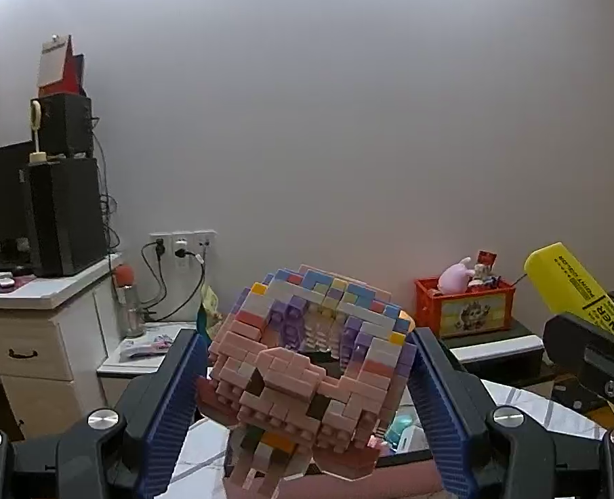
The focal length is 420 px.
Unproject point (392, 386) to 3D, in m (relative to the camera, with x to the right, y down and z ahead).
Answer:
(0.021, 0.033, 0.096)

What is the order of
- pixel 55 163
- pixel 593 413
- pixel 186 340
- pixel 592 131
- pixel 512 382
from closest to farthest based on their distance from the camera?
pixel 186 340
pixel 55 163
pixel 512 382
pixel 593 413
pixel 592 131

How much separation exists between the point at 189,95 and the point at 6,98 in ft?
2.80

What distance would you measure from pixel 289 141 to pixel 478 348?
3.140ft

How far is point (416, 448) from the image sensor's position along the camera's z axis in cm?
36.1

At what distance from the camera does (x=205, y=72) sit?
1.37 metres

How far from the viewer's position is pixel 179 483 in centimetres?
37.3

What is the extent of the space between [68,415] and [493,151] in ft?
5.69

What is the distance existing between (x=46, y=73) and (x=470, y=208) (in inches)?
63.49

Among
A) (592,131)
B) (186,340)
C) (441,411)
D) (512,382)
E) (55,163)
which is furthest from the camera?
(592,131)

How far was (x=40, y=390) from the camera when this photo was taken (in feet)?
3.32

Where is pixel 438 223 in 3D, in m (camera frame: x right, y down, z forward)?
(0.492, -0.096, 1.515)

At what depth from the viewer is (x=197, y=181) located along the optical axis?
56.95 inches

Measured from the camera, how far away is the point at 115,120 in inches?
54.55

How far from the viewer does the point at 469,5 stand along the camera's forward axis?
1350 mm

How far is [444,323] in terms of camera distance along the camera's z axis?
4.481 feet

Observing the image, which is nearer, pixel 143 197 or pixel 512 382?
pixel 512 382

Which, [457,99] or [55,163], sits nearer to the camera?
[55,163]

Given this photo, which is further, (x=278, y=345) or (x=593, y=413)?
(x=593, y=413)

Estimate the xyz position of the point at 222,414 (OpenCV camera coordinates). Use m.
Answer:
(-0.021, 0.041, 0.097)

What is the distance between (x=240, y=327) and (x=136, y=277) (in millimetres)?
1531

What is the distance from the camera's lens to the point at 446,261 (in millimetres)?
1546

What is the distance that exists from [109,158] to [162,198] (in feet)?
0.87
